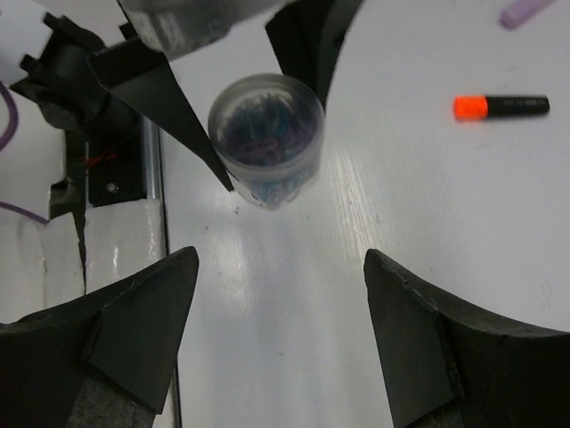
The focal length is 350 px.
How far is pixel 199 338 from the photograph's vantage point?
1.217 feet

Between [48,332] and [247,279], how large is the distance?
0.329m

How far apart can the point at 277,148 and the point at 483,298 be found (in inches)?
11.73

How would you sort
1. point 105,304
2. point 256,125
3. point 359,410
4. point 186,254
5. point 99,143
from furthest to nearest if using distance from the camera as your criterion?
1. point 99,143
2. point 359,410
3. point 256,125
4. point 186,254
5. point 105,304

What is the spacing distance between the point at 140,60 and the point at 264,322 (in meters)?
0.310

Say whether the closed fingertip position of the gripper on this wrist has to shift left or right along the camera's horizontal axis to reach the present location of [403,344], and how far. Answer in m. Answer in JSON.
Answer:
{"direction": "right", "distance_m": 0.036}

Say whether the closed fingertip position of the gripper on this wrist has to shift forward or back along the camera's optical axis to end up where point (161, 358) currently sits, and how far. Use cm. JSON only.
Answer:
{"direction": "back", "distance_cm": 3.8}

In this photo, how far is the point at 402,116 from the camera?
427 mm

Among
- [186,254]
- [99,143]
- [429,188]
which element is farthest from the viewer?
[99,143]

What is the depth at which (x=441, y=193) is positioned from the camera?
393 millimetres

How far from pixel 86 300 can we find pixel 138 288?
0.013 m

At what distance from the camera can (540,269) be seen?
35.9 cm

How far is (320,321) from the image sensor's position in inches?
14.37

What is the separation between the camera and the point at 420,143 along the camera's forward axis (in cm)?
41.4

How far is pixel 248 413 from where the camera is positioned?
13.58 inches

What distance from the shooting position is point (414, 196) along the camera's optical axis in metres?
0.395

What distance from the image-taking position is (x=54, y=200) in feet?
1.453

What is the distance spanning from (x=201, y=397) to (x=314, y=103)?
31.7 centimetres

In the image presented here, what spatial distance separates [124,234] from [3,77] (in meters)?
0.189

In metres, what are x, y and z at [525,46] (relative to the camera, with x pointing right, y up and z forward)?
(0.296, 0.210, 0.439)

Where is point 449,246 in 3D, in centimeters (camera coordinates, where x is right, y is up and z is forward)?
(16.9, -3.7, 37.5)

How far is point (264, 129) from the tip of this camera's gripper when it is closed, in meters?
0.068

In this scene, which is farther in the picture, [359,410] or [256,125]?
[359,410]

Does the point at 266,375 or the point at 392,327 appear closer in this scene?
the point at 392,327

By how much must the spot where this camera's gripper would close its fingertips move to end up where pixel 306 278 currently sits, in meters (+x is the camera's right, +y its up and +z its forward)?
(0.021, -0.053, 0.230)

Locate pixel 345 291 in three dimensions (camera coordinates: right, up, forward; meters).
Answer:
(0.056, -0.084, 0.372)

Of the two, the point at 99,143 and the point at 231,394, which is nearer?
the point at 231,394
